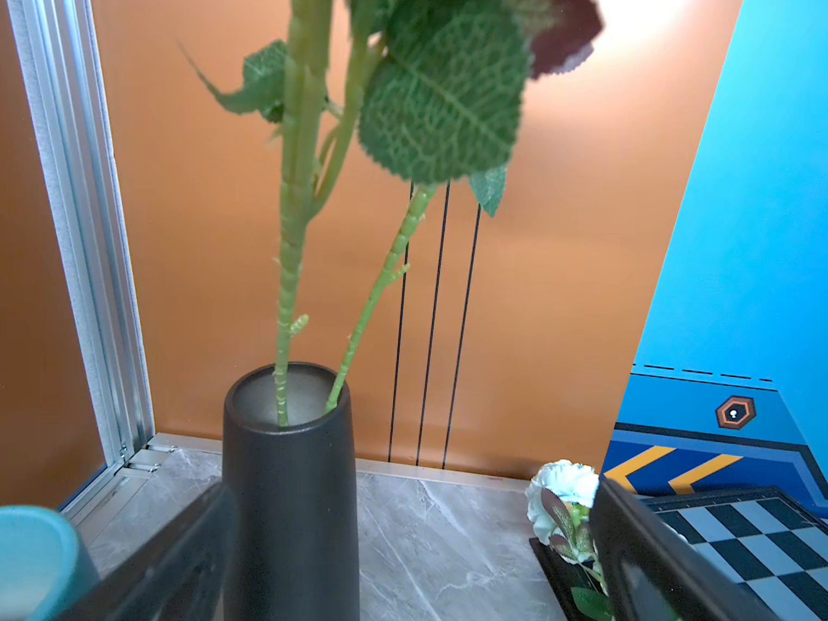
Question: State the up/down offset of the black vase @ (291, 583) from the gripper's pointing line in the gripper's frame.
Answer: Down 14.5 cm.

Question: Estimate the camera's range to the black vase @ (291, 583).
Answer: 20.9 cm.

Question: Horizontal alignment with the black vase @ (291, 583) requires moving which way, left or right?
Answer: Left.

